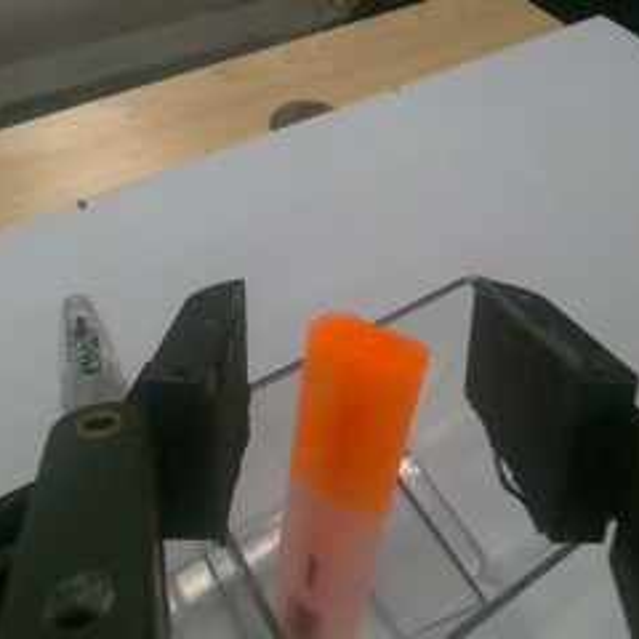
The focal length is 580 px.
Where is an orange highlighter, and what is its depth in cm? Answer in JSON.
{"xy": [366, 363], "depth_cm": 11.1}
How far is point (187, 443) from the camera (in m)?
0.078
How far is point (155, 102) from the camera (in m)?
0.368
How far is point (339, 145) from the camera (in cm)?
32.6
